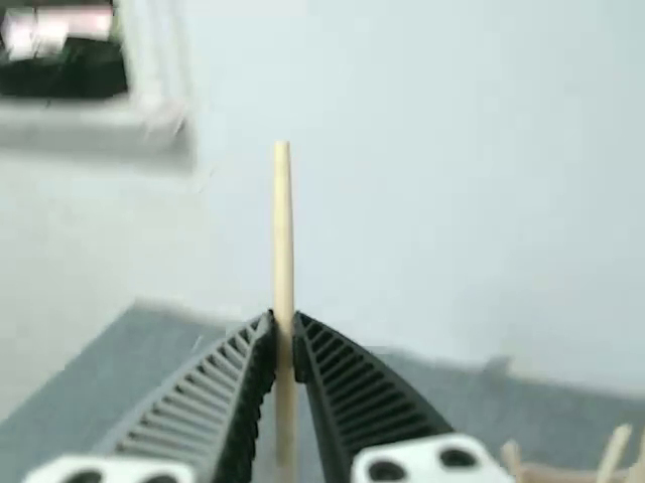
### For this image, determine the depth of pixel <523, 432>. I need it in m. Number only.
0.432

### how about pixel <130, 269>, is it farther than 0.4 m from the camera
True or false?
True

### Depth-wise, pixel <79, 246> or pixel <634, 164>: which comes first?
pixel <634, 164>

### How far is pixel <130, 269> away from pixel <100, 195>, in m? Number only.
0.112

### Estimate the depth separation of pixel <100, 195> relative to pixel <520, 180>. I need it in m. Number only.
0.162

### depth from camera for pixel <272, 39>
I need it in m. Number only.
0.430

